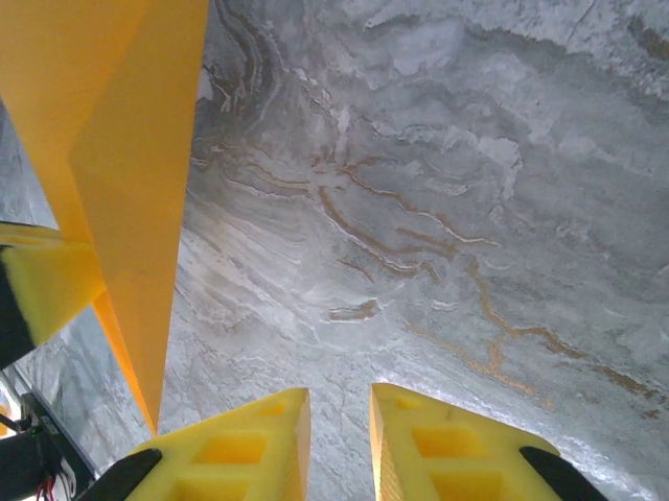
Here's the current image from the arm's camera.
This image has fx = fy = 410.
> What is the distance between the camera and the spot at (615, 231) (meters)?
The depth is 0.097 meters.
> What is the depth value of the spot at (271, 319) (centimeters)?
Roughly 18.4 centimeters from the viewpoint.
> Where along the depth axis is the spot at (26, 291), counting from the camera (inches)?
Roughly 5.2 inches from the viewpoint.
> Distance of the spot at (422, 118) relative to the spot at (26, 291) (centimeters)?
I get 14.1 centimeters.
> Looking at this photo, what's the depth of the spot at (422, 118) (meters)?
Roughly 0.130 meters.
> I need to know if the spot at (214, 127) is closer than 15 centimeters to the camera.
No
